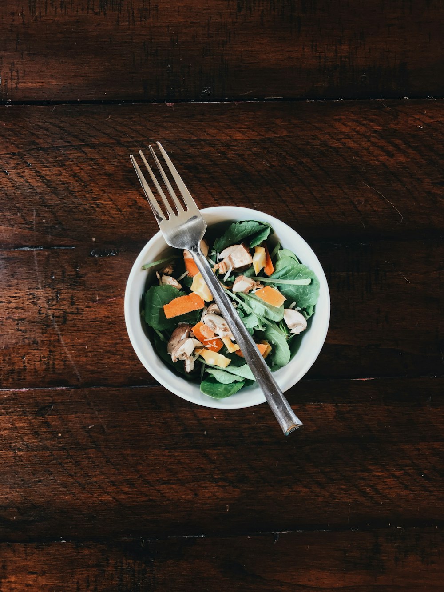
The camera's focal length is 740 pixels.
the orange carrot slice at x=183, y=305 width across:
1 centimetre
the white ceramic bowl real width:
13 centimetres
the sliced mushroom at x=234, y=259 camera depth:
48 centimetres
